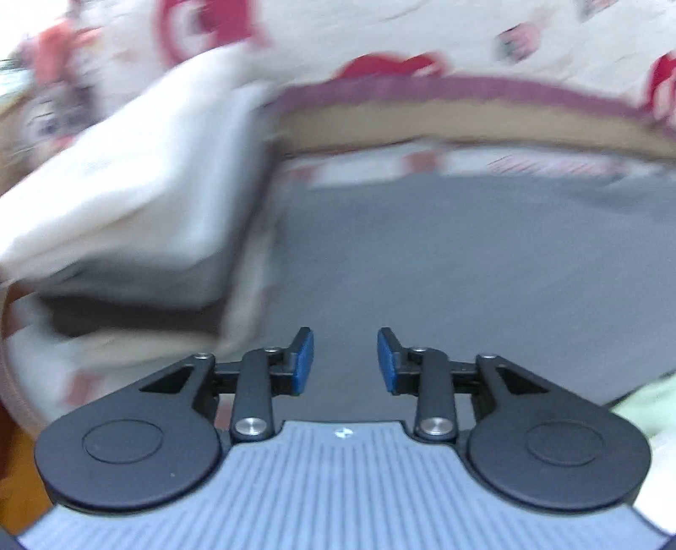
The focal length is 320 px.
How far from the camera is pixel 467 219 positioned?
363 millimetres

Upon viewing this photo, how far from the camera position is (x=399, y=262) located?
13.58 inches

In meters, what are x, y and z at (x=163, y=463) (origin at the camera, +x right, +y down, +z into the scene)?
(-0.034, 0.039, 0.045)

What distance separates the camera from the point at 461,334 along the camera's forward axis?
0.910ft

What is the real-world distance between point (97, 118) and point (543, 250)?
0.83m

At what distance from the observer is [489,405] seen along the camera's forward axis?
7.4 centimetres

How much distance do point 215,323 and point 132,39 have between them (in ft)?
1.82

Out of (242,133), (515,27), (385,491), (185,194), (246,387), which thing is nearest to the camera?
(385,491)

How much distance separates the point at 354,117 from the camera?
520 mm

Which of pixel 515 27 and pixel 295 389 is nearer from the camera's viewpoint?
pixel 295 389

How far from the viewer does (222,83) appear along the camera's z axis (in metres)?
0.28

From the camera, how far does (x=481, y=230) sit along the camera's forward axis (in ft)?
1.14

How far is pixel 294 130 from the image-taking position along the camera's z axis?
1.767 feet

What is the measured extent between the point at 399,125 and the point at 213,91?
358mm

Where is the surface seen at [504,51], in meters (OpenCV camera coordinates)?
(0.275, -0.358, 0.396)

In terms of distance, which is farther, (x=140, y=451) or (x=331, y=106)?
(x=331, y=106)

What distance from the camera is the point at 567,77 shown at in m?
0.40

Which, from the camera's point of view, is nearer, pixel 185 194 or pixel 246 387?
pixel 246 387

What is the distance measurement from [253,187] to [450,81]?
0.38m

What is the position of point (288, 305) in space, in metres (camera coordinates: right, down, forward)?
(-0.058, 0.045, 0.339)

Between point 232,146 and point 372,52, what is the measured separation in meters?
0.32

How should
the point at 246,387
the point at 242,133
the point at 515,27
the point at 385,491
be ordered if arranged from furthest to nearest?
the point at 515,27 > the point at 242,133 > the point at 246,387 > the point at 385,491

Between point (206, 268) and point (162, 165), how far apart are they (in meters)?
0.09
